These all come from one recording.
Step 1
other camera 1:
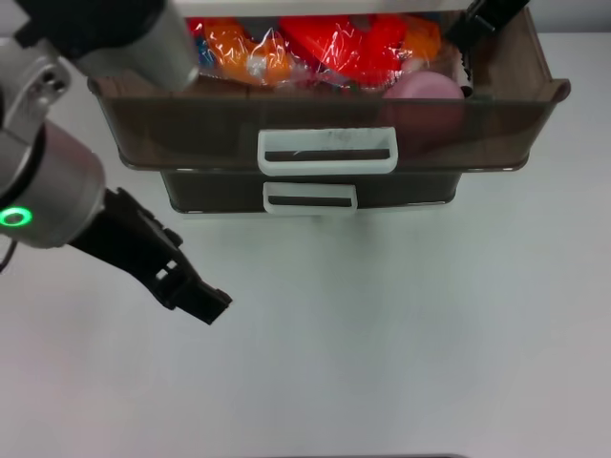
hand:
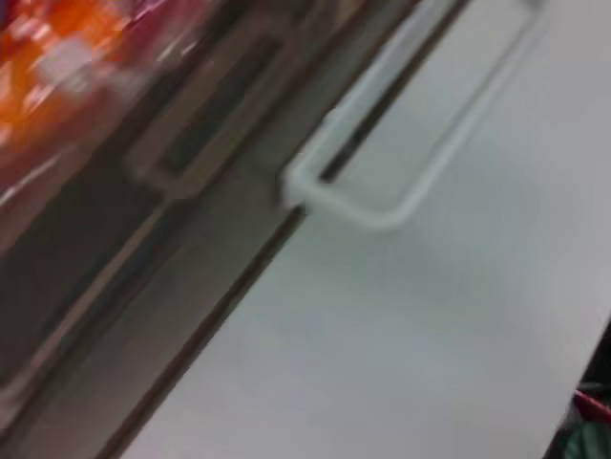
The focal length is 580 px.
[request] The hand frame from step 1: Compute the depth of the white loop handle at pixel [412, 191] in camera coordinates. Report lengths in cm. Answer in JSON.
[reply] {"answer_cm": 42.3}
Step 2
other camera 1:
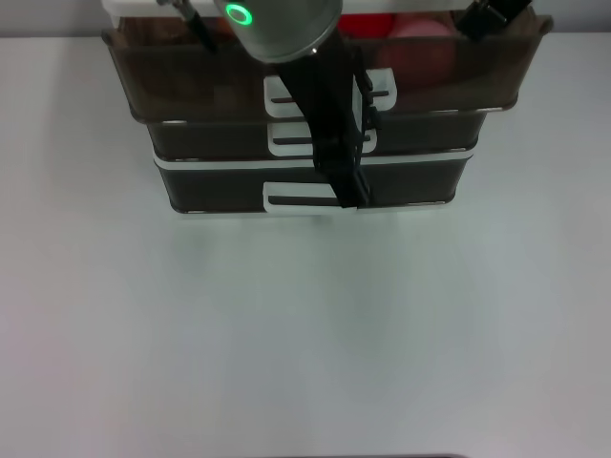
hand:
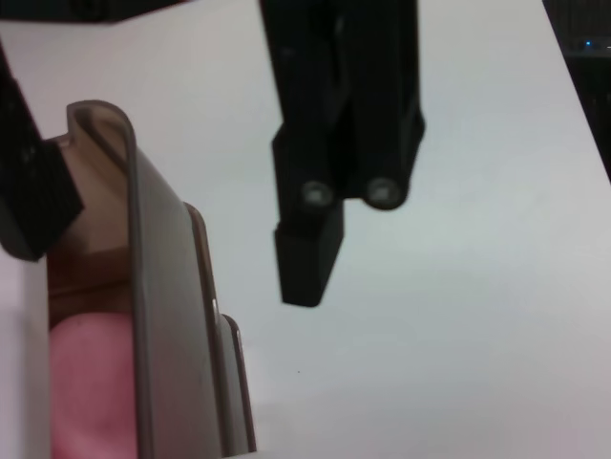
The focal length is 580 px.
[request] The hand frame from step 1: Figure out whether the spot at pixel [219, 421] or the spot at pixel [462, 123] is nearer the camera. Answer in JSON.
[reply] {"answer": "spot at pixel [219, 421]"}
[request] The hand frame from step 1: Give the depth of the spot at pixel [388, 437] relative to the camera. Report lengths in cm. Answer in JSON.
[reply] {"answer_cm": 36.8}
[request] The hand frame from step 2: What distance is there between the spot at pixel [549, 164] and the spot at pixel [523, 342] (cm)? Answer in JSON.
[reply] {"answer_cm": 14.0}
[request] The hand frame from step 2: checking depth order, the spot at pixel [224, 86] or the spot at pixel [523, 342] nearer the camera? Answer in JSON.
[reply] {"answer": "spot at pixel [523, 342]"}
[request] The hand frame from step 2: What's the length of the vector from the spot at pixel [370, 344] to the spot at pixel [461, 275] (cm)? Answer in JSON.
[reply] {"answer_cm": 8.5}
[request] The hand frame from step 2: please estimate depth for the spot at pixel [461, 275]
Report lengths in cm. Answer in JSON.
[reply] {"answer_cm": 43.6}
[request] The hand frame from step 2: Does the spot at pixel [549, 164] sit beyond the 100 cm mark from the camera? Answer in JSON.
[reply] {"answer": false}
